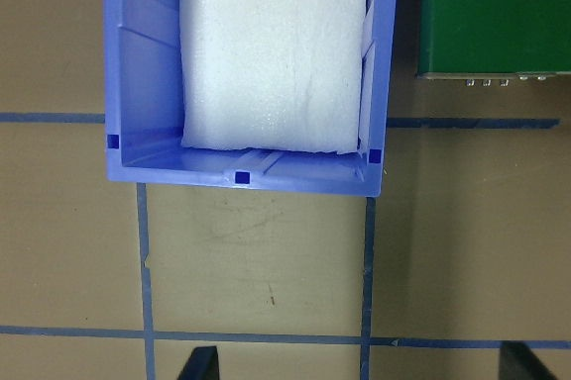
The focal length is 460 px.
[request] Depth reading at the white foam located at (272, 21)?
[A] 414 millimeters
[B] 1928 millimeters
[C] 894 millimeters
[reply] [A]
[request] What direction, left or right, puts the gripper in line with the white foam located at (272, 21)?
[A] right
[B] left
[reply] [B]
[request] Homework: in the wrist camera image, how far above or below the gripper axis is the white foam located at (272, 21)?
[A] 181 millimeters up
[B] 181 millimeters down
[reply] [A]
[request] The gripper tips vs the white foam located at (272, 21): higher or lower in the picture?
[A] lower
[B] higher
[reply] [A]
